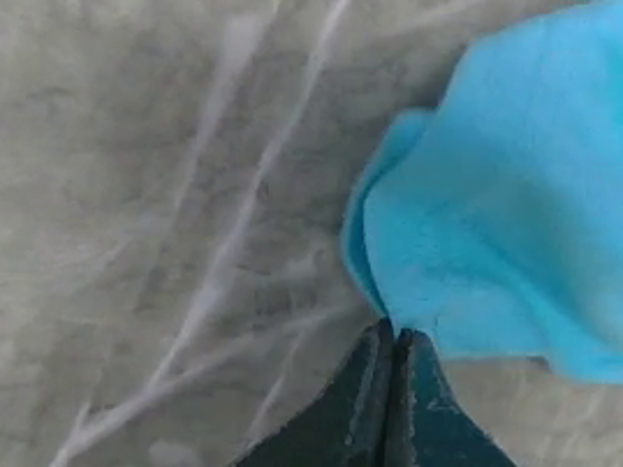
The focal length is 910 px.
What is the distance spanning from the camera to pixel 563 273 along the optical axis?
0.168m

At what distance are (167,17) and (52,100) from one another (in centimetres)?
2.2

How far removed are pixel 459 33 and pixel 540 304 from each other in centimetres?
5.4

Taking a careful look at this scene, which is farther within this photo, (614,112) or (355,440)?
(614,112)

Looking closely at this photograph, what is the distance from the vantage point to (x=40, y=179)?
0.149m

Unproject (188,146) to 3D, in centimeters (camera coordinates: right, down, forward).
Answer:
(-2.0, -1.4, 15.4)

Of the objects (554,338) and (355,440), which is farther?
(554,338)

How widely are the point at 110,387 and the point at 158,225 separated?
2.9 centimetres

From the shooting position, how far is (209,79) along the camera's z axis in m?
0.153

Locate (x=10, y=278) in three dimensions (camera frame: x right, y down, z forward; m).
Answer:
(-0.047, 0.007, 0.151)

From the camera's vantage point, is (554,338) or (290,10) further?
(554,338)

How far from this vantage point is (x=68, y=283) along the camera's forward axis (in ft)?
0.503

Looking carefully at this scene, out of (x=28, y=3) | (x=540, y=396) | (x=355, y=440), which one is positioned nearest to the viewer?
(x=355, y=440)

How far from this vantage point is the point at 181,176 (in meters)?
0.155

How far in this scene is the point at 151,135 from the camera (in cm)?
15.2

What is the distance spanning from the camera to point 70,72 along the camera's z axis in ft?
0.481

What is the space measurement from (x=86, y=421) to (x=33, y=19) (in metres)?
0.066

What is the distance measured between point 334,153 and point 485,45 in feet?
0.111

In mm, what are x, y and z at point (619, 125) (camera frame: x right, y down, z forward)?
(59, -21, 169)

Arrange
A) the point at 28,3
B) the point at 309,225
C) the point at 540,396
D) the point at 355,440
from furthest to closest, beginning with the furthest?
1. the point at 540,396
2. the point at 309,225
3. the point at 28,3
4. the point at 355,440

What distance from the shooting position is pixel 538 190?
6.45 inches

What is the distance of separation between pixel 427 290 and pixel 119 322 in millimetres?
54

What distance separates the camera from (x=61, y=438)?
158mm
